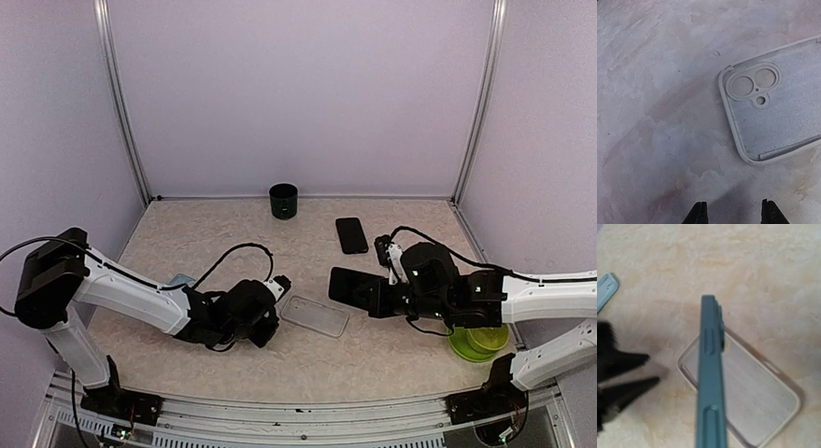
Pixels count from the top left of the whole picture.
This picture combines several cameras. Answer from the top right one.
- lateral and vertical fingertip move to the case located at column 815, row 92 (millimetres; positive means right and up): (59, 41)
